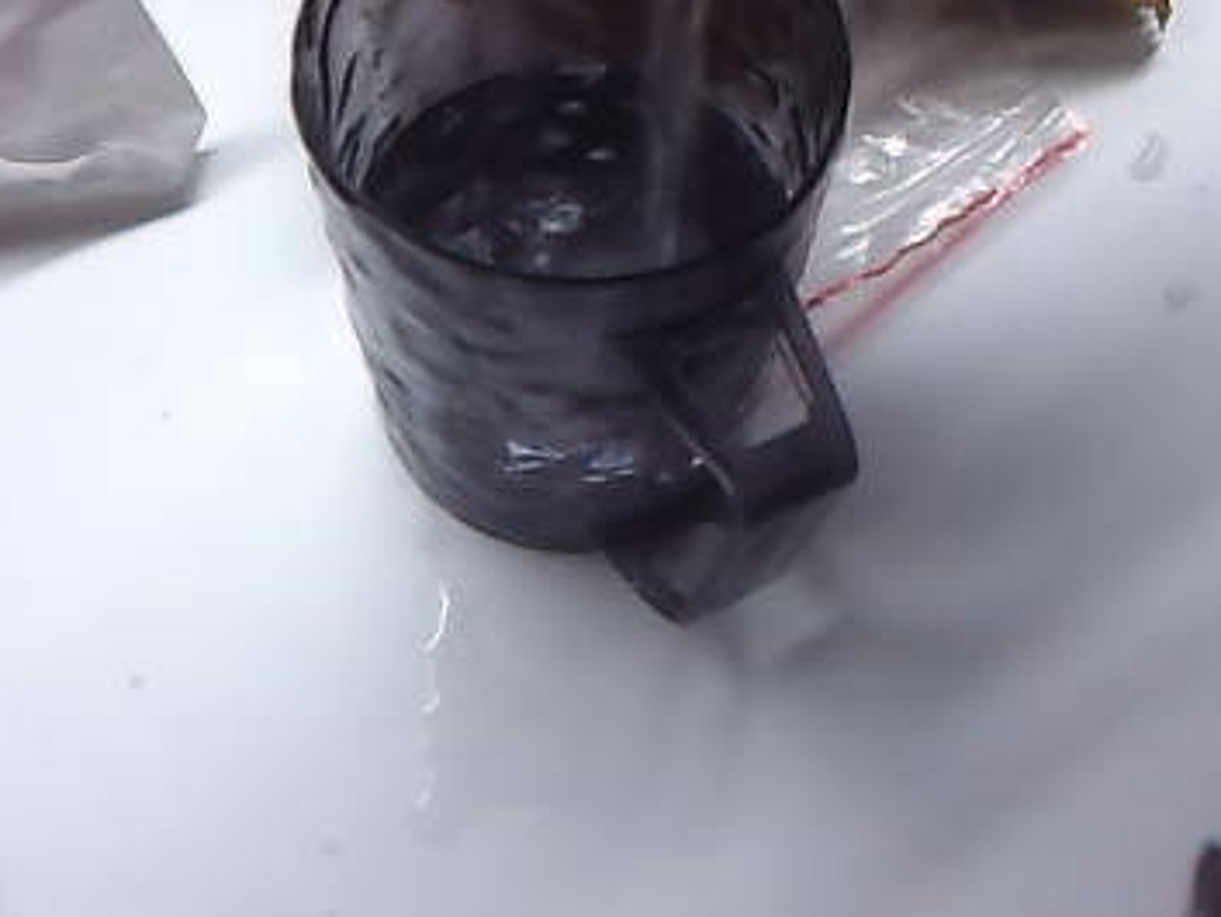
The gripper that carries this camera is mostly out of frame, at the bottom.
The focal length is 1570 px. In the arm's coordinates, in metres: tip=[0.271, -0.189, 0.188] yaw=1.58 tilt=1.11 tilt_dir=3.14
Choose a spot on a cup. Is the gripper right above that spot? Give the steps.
Cup: pixel (568, 237)
Where the gripper would land: below the picture
Gap right in the picture ≈ -0.015 m
Gap up in the picture ≈ 0.138 m
Picture right, in the arm's axes = (cos(yaw), sin(yaw)) = (cos(1.58), sin(1.58)) = (-0.009, 1.000)
Picture up, in the arm's axes = (-sin(yaw), cos(yaw)) = (-1.000, -0.009)
Move = gap right · picture right + gap up · picture up = -0.015 · (-0.009, 1.000) + 0.138 · (-1.000, -0.009) = (-0.138, -0.016) m
New position = tip + move = (0.271, -0.189) + (-0.138, -0.016) = (0.133, -0.205) m
Length of the move = √((-0.138)² + (-0.016)²) = 0.139 m
Lined up (within 0.02 m)? 0.139 ≥ 0.02, so no
